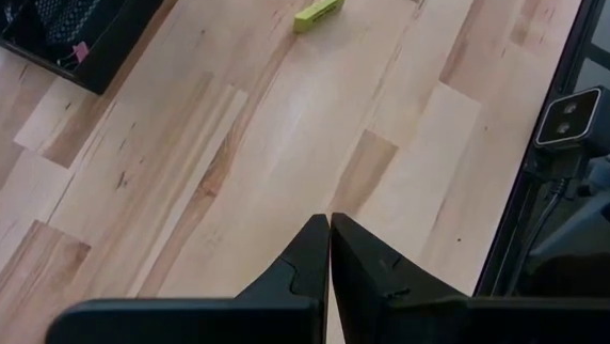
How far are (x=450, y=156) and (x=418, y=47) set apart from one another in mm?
98

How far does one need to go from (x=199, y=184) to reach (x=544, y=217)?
26.3cm

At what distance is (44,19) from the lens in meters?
0.25

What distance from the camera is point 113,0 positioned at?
0.27 metres

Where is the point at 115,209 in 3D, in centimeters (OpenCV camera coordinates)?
(-13.7, 2.7, 24.8)

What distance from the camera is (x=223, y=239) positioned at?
254 mm

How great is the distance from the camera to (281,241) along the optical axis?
0.26 m

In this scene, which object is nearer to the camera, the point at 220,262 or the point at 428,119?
the point at 220,262

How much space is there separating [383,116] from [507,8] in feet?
0.54

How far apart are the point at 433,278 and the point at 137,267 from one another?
9.19 inches

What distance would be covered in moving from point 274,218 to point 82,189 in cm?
14.0

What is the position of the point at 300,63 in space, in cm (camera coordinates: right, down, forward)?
(-0.4, -8.8, 28.2)

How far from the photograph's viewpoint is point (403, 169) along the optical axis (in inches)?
10.98

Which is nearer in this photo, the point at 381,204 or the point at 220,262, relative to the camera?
the point at 220,262

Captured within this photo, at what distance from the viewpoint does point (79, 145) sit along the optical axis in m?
0.25

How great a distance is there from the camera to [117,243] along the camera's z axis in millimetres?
245

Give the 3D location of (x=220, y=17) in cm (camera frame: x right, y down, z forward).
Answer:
(-6.9, -12.6, 27.9)

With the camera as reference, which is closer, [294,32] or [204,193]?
[204,193]

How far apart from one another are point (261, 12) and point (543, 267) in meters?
0.31

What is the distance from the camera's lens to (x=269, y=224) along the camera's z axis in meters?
0.26

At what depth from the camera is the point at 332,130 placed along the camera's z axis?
0.907 ft
